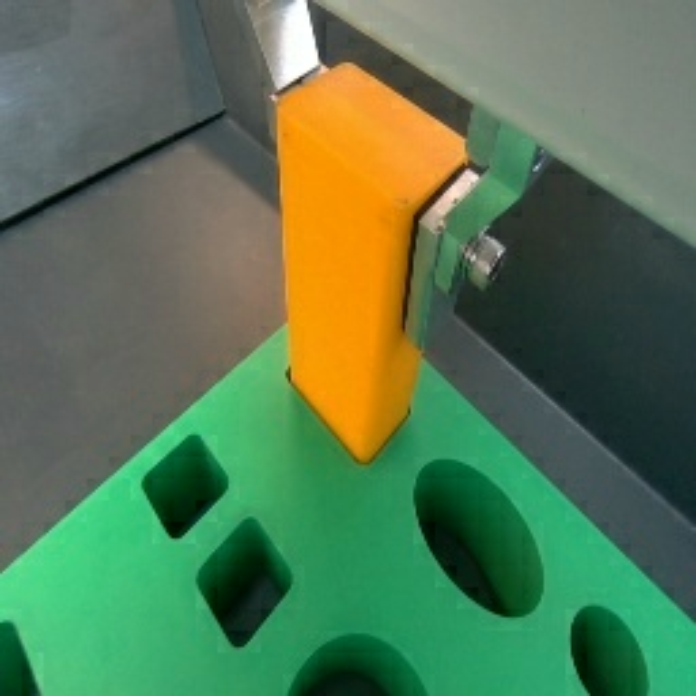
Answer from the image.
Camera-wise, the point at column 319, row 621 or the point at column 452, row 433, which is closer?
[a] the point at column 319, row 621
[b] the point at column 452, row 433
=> [a]
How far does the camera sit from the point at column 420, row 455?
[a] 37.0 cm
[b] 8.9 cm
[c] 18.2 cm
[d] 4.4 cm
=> [c]
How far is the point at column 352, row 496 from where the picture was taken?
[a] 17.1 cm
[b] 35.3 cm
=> [a]
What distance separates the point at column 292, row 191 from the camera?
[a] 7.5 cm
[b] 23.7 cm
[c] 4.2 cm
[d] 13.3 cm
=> [d]
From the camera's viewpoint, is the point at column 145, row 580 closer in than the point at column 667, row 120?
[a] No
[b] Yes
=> [a]
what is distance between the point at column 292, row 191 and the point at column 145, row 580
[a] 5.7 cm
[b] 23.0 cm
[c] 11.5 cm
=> [c]
